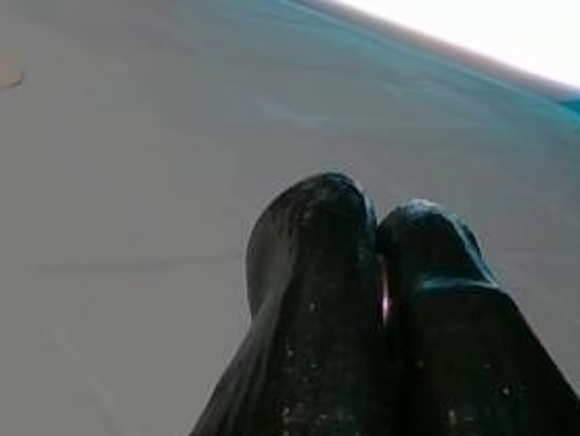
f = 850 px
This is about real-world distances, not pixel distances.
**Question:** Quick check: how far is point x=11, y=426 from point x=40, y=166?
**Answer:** 14.0cm

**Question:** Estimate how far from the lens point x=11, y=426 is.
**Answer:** 21.1cm

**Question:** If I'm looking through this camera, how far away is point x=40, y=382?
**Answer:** 22.7cm

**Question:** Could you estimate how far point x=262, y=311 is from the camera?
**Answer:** 7.6cm

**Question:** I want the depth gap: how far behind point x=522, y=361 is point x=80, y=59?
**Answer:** 37.2cm

